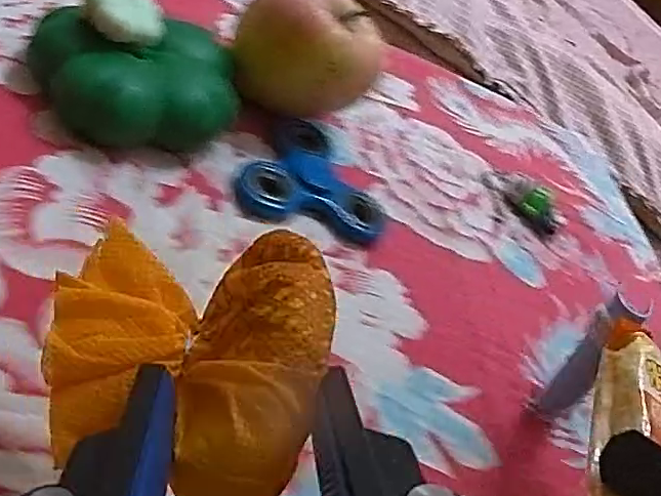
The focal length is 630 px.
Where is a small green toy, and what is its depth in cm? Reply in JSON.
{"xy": [530, 201], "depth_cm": 35.2}
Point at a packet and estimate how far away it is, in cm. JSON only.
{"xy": [643, 396], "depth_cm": 17.2}
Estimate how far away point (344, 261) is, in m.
0.263
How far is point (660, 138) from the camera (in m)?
0.736
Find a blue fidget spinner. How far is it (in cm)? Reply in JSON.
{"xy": [310, 201], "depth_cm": 26.9}
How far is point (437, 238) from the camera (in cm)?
30.2
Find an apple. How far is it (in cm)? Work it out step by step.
Location: (310, 47)
Endpoints: (242, 13), (367, 91)
Apparent size = √((367 − 242)² + (91 − 13)²) = 147 px
Physical size ≈ 6.8 cm
Depth = focal length × physical size / apparent size = 630 × 6.8 / 147 = 29.1 cm
